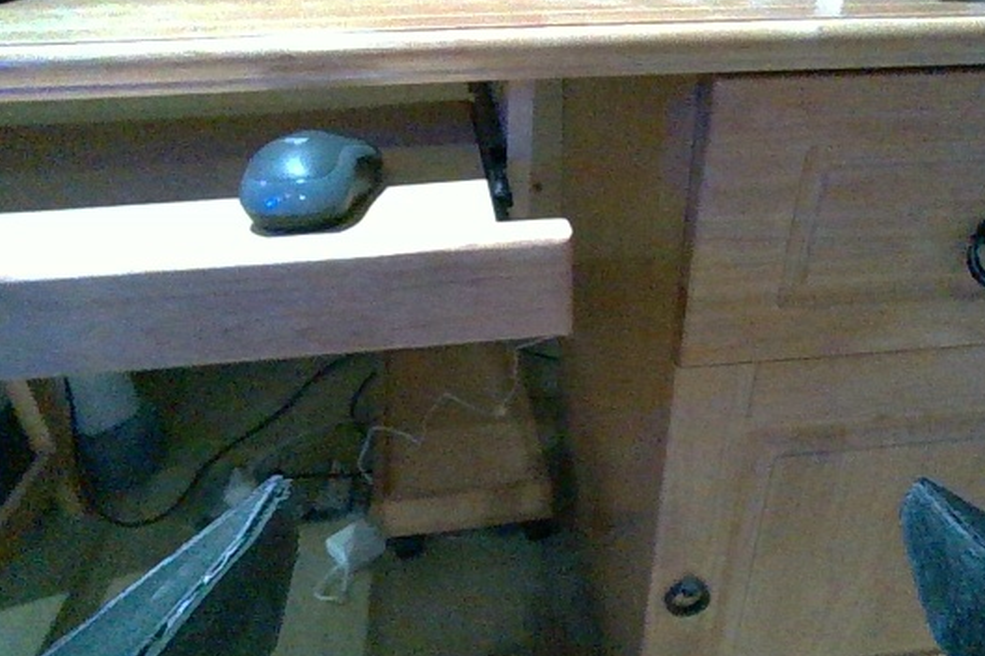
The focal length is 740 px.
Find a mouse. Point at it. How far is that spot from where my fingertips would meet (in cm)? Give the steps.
Where the fingertips would meet: at (590, 507), depth ≈ 10.0 cm
Mouse: at (308, 181), depth ≈ 32.2 cm
Forward = object depth − fingertip depth = 32.2 − 10.0 = 22.2 cm
Right of the fingertips ≈ -10.5 cm
Down from the fingertips ≈ -9.2 cm
Straight-line distance = √(forward² + right² + down²) = √(22.2² + (-10.5)² + (-9.2)²) = 26.2 cm
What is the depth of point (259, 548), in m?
0.09
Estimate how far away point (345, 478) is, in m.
1.23
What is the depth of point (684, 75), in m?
0.45
